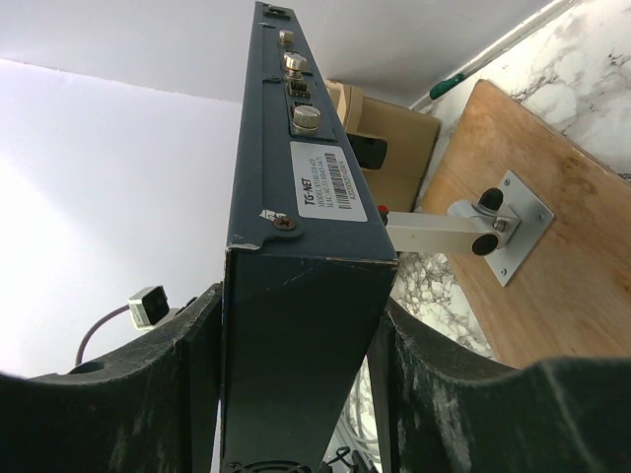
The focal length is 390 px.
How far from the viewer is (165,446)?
0.080 meters

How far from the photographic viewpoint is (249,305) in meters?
0.099

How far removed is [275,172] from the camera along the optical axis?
0.121 m

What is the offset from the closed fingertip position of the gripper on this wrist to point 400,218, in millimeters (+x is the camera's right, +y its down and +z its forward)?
(87, -40, 234)

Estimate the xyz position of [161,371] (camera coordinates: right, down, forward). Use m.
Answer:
(-0.032, 0.027, 0.078)

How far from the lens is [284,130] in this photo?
0.149 meters

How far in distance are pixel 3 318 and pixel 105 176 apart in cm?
39.5

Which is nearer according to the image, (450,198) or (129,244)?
(450,198)

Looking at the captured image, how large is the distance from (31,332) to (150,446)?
1045 millimetres

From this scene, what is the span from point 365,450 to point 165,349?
0.825m

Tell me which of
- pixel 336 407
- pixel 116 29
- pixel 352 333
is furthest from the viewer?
pixel 116 29

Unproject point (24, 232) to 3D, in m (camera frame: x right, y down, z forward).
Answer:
(-0.671, -0.016, 0.869)

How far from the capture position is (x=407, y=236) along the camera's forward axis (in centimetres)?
37.6

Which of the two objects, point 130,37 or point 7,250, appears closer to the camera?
point 130,37

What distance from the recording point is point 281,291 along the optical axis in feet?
0.319

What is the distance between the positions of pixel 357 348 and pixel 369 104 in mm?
587

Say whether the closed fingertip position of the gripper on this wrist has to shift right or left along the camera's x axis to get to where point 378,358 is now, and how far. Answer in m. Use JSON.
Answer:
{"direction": "right", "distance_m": 0.025}

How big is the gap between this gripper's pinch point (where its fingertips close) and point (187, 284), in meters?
0.869

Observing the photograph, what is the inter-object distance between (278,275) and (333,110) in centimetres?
11.0

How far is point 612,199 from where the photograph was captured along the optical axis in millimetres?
323

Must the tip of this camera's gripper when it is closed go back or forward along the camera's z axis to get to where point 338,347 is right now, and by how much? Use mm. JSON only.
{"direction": "back", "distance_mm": 35}

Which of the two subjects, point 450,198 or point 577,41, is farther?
point 450,198

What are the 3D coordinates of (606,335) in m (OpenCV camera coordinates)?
(0.233, 0.078, 0.309)

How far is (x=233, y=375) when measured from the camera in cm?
11.6

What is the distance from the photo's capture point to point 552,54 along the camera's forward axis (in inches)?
17.04

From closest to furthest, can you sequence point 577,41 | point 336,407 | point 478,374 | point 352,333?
point 478,374
point 352,333
point 336,407
point 577,41

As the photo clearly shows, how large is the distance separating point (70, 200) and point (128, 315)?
0.988ft
